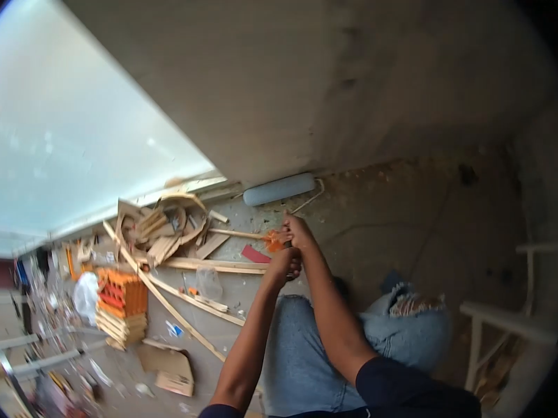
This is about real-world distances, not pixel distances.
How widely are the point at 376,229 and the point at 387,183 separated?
0.582ft

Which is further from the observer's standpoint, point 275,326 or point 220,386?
point 275,326

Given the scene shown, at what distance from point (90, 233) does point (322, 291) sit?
1039mm

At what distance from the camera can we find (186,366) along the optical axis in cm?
59.0

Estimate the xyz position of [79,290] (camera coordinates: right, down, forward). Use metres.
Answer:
(-1.006, 0.420, 0.665)

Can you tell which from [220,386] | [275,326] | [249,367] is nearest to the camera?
[220,386]

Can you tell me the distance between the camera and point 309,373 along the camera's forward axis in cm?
35.7

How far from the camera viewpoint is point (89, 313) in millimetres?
635

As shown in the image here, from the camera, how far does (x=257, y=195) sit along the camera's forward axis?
2.261ft

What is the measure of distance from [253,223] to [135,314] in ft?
1.965

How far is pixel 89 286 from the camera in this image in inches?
26.37

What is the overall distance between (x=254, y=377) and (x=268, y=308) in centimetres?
15.4

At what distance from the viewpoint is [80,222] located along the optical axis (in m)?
0.684

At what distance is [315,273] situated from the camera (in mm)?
446

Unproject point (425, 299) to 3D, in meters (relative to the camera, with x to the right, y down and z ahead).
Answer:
(0.241, 0.145, 0.264)

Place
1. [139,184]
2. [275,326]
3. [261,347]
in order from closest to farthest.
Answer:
[261,347] → [275,326] → [139,184]

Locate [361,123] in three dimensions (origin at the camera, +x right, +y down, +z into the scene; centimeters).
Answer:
(18.1, -18.3, 41.2)

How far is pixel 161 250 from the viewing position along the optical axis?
2.223 feet

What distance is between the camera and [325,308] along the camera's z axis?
406mm

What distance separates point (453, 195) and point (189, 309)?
1.149 meters

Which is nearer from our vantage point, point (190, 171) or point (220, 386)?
point (220, 386)

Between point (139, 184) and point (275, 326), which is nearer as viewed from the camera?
point (275, 326)

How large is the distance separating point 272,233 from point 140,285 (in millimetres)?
553
